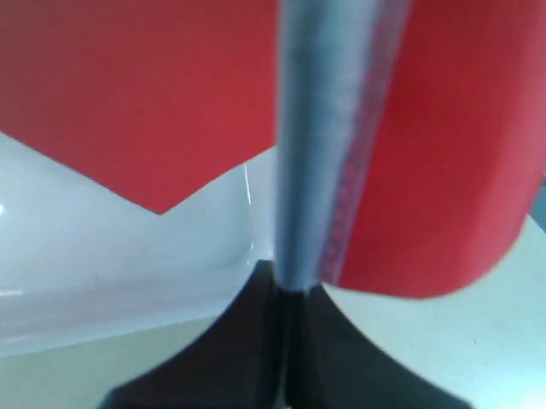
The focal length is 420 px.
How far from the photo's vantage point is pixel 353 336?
0.080 m

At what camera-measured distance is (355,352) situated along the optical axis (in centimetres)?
7.3

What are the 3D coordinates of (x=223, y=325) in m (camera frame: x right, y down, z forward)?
(-0.010, 0.028, 0.084)

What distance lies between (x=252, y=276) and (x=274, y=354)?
0.084ft

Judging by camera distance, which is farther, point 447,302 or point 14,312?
point 447,302

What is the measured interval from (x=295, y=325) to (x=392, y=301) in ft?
0.618

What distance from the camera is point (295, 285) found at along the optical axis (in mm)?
104

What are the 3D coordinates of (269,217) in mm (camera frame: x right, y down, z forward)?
(-2, 16, 229)

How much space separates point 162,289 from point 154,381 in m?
0.133

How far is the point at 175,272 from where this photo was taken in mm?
194

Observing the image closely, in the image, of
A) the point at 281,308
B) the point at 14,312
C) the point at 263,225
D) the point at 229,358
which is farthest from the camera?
the point at 263,225

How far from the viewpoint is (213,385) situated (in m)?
0.060

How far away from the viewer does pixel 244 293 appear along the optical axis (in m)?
0.101

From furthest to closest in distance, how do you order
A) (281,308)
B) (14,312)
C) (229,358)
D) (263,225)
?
(263,225), (14,312), (281,308), (229,358)

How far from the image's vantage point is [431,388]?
60 mm

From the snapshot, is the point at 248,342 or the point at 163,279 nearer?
the point at 248,342

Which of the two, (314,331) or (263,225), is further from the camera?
(263,225)

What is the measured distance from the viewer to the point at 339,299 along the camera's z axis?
0.238 meters

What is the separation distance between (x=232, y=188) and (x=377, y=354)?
6.18 inches

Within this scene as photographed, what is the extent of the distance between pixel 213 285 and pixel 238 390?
0.149m

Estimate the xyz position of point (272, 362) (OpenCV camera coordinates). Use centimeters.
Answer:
(0.0, 3.5, 8.4)

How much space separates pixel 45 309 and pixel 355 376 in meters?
0.141

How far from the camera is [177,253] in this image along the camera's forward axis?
0.646 feet
